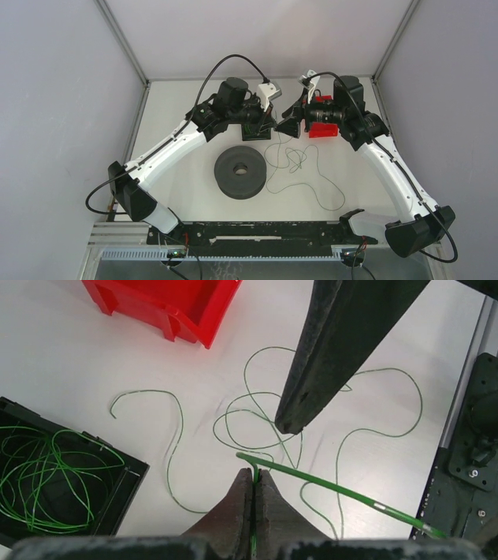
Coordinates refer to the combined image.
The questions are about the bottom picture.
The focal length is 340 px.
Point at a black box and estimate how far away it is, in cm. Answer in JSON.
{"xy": [123, 490], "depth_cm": 36.7}
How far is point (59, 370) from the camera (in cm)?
42.7
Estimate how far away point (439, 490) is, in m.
0.456
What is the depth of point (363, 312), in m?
0.090
